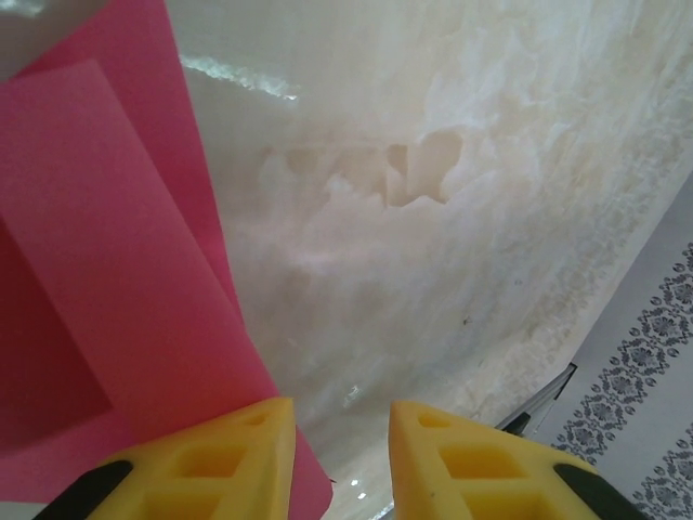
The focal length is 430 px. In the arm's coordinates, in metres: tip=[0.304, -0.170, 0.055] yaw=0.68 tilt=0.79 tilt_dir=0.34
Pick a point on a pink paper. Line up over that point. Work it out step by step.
Pink paper: pixel (92, 217)
Where the gripper would land: (236, 314)
Offset right in the image ≈ -0.025 m
Offset up in the image ≈ 0.051 m
Image right, in the arm's axes = (cos(yaw), sin(yaw)) = (cos(0.68), sin(0.68)) = (0.778, 0.629)
Image up, in the arm's axes = (-sin(yaw), cos(yaw)) = (-0.629, 0.778)
Move = offset right × image right + offset up × image up = -0.025 × (0.778, 0.629) + 0.051 × (-0.629, 0.778) = (-0.052, 0.024) m
New position = tip + move = (0.304, -0.170) + (-0.052, 0.024) = (0.252, -0.146) m
Distance to move = √((-0.052)² + 0.024²) = 0.057 m
Already lined up (within 0.02 m)? 0.057 ≥ 0.02, so no
